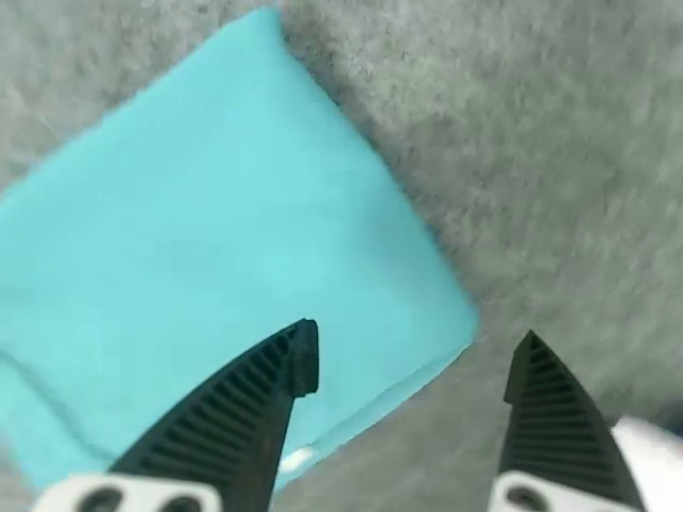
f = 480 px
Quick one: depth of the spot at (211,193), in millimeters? 192 mm
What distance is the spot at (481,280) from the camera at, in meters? 0.202 m
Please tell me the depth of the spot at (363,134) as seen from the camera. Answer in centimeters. 19.1 cm
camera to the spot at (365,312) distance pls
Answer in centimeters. 20.1 cm
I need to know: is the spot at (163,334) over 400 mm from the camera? No
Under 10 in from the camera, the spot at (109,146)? Yes
